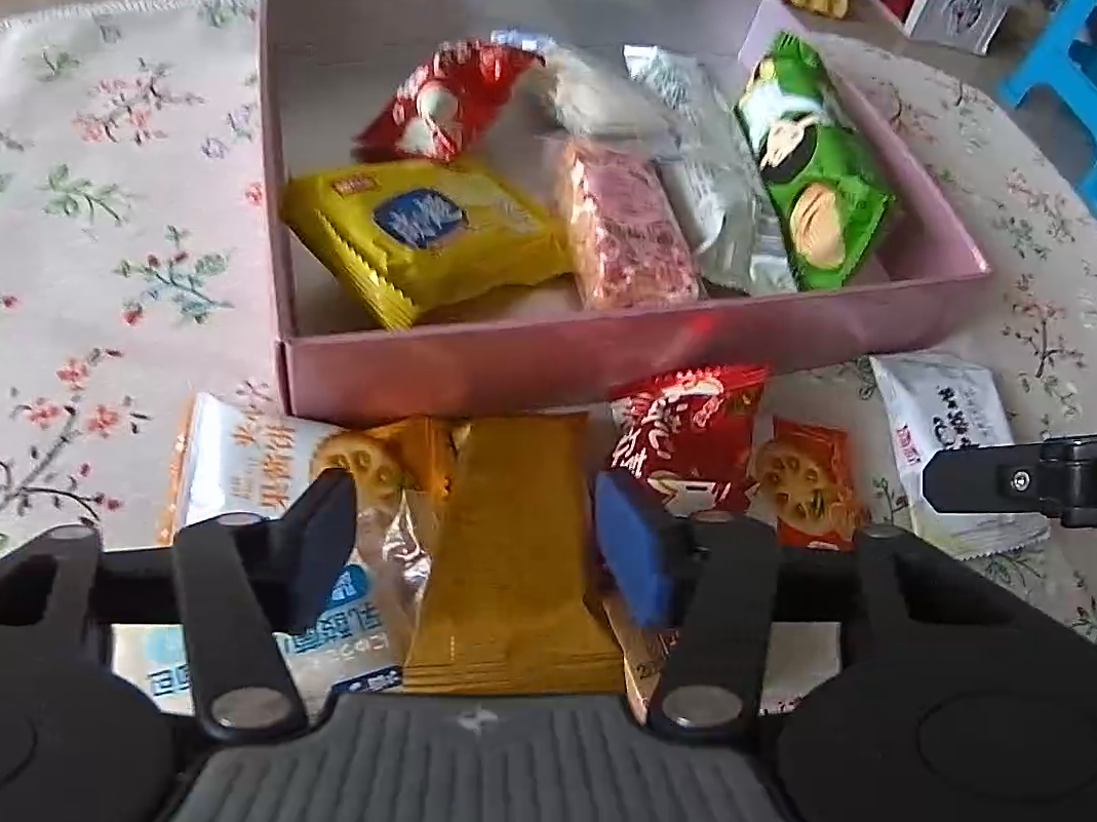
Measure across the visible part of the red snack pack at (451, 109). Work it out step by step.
Physical size ≈ 3.3 cm
Endpoints: (411, 75), (480, 134)
Apparent size = √((480 - 411)² + (134 - 75)²) = 91 px
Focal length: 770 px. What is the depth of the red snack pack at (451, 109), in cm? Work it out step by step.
Distance from the camera = focal length × physical size / apparent size = 770 × 3.3 / 91 = 27.9 cm
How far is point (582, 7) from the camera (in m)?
0.340
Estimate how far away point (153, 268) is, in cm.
23.9
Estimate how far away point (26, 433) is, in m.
0.195
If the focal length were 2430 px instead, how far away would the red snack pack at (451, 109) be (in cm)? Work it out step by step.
Distance from the camera = focal length × physical size / apparent size = 2430 × 3.3 / 91 = 88.1 cm
